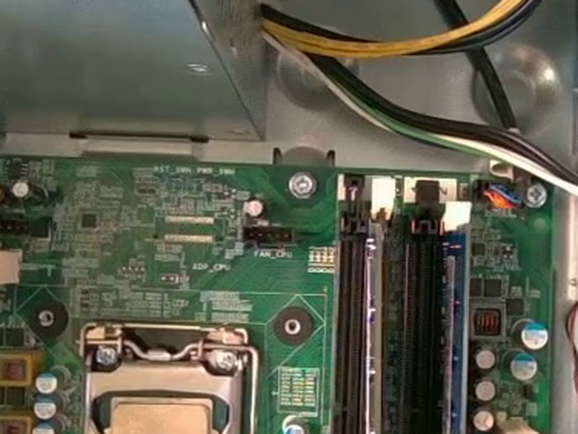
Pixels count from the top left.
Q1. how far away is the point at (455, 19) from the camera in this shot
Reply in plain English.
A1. Seen from the camera, the point at (455, 19) lies at a depth of 19.9 centimeters.

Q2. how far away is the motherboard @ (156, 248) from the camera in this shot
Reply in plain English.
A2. Seen from the camera, the motherboard @ (156, 248) lies at a depth of 19.1 centimeters.

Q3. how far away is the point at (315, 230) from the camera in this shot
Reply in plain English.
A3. Seen from the camera, the point at (315, 230) lies at a depth of 18.9 centimeters.

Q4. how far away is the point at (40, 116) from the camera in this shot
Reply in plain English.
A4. Seen from the camera, the point at (40, 116) lies at a depth of 17.8 centimeters.

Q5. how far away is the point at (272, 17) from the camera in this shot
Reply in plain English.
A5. Seen from the camera, the point at (272, 17) lies at a depth of 17.8 centimeters.

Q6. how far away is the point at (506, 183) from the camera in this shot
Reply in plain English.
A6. Seen from the camera, the point at (506, 183) lies at a depth of 18.4 centimeters.

